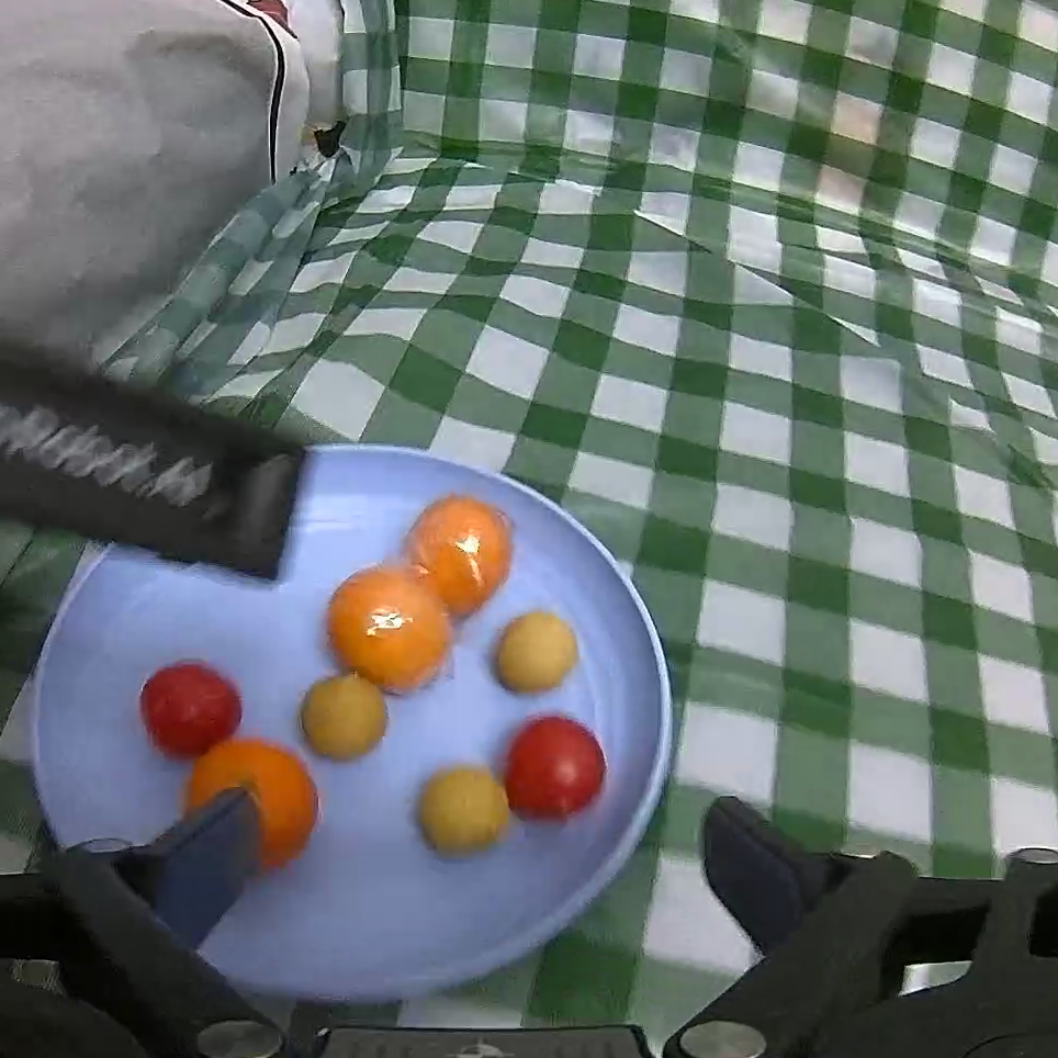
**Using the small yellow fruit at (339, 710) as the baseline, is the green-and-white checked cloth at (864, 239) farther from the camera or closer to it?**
farther

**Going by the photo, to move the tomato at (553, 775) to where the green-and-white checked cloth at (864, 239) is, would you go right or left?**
right

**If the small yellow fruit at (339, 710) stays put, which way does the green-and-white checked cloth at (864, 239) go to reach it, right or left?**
left

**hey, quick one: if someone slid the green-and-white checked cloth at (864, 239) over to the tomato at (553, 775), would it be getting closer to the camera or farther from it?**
closer

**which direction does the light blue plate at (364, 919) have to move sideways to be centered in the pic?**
right

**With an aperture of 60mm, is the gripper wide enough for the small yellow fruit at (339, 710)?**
yes

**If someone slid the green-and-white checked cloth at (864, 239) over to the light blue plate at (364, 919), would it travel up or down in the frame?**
down

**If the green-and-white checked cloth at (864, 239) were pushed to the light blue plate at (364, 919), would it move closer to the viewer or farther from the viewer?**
closer

